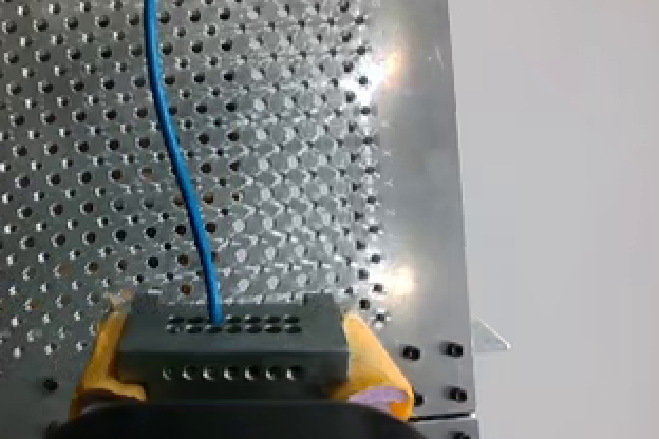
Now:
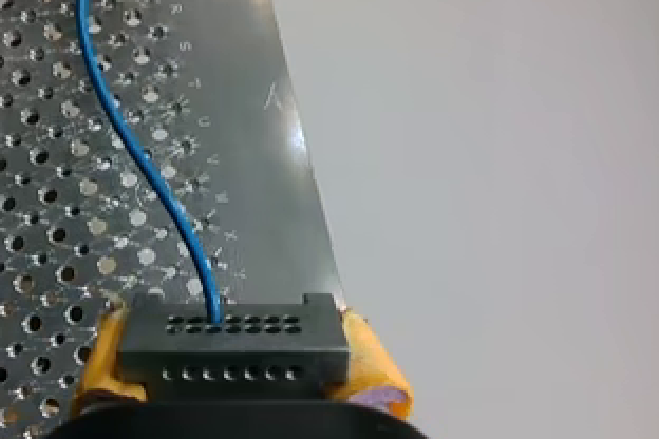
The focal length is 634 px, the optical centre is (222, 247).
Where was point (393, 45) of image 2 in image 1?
[531, 25]
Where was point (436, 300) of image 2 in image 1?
[527, 225]
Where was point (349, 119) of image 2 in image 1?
[487, 78]
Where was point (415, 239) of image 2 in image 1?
[520, 177]
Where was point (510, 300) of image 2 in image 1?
[582, 234]
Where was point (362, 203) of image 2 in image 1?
[485, 144]
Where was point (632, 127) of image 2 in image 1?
out of view
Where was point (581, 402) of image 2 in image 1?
[621, 317]
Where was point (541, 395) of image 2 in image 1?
[592, 307]
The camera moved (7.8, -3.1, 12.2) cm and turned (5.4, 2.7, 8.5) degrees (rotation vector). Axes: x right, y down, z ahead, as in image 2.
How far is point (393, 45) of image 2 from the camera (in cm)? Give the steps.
Same point in image 1: (531, 25)
Lens distortion: small
With the camera's turn undone = (531, 25) rotated by (-5.4, -2.7, -8.5) degrees = (456, 55)
Shift in x = 456 - 393 = 63 px
Pixels from centre = 456 - 222 = 234 px
Depth = (focal length * move right - pixels from centre * move ahead) / shift = (634 * 7.8 - 234 * 12.2) / 63 = (4945.2 - 2854.8) / 63 = 2090.4 / 63 = 33.2 cm
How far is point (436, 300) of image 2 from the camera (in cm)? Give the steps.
Same point in image 1: (527, 225)
Lens distortion: small
With the camera's turn undone = (527, 225) rotated by (-5.4, -2.7, -8.5) degrees = (488, 243)
Shift in y = 243 - 300 = -57 px
Pixels from centre = 243 - 247 = -4 px
Depth = (focal length * move down - pixels from centre * move ahead) / shift = (634 * (-3.1) - (-4) * 12.2) / (-57) = (-1965.4 - (-48.8)) / (-57) = -1916.6 / (-57) = 33.6 cm
